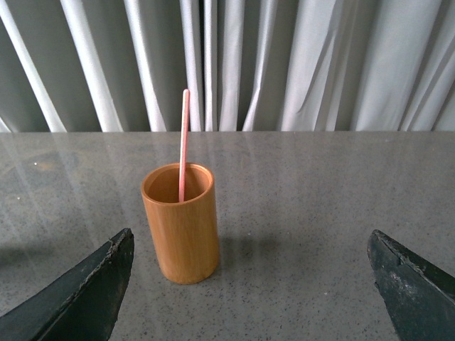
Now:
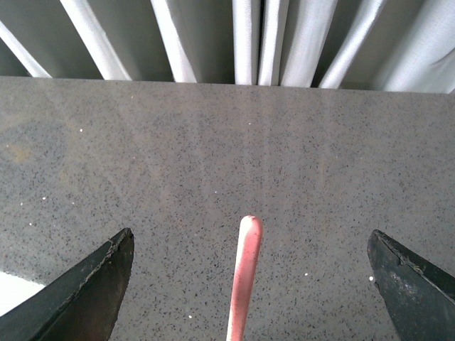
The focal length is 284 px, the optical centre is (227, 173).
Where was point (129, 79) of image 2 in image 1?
[122, 131]
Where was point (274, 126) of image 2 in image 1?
[214, 147]
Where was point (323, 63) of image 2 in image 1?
[241, 116]
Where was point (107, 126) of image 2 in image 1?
[107, 151]
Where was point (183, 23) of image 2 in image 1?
[159, 93]
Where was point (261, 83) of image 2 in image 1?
[206, 130]
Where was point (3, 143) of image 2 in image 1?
[32, 162]
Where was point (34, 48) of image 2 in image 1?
[61, 112]
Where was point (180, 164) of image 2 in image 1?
[156, 165]
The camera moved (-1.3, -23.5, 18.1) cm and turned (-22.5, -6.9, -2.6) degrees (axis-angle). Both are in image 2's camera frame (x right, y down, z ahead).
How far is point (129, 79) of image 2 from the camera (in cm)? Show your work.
Same point in image 1: (122, 131)
Lens distortion: small
Corrected for the turn = (122, 131) rotated by (22.5, 6.9, 2.6) degrees = (152, 2)
Shift in y = 2 - 79 = -77 px
Pixels from centre = 2 - 173 = -171 px
Depth = (focal length * move down - pixels from centre * move ahead) / shift = (284 * (-23.5) - (-171) * 18.1) / (-77) = (-6674 - (-3095.1)) / (-77) = -3578.9 / (-77) = 46.5 cm
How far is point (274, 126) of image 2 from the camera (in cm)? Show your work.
Same point in image 1: (214, 147)
Lens distortion: small
Corrected for the turn = (214, 147) rotated by (22.5, 6.9, 2.6) degrees = (253, 24)
Shift in y = 24 - 126 = -102 px
Pixels from centre = 24 - 173 = -149 px
Depth = (focal length * move down - pixels from centre * move ahead) / shift = (284 * (-23.5) - (-149) * 18.1) / (-102) = (-6674 - (-2696.9)) / (-102) = -3977.1 / (-102) = 39.0 cm
